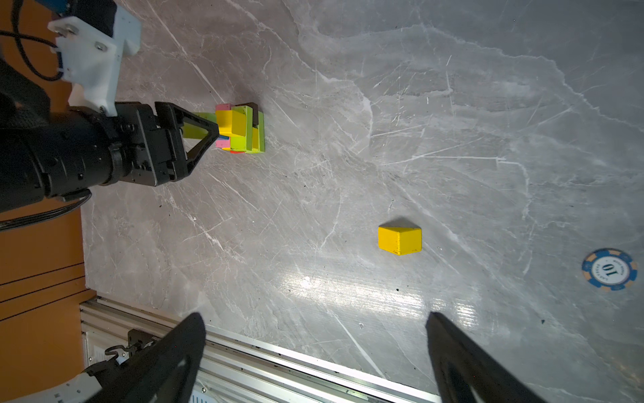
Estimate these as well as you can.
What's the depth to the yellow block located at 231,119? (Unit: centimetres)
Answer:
Its depth is about 30.3 cm.
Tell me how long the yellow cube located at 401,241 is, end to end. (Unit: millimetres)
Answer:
Estimated 55 mm.
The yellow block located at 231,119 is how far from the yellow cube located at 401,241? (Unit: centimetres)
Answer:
~26.6 cm
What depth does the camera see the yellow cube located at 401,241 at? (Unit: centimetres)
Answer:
28.2 cm from the camera.
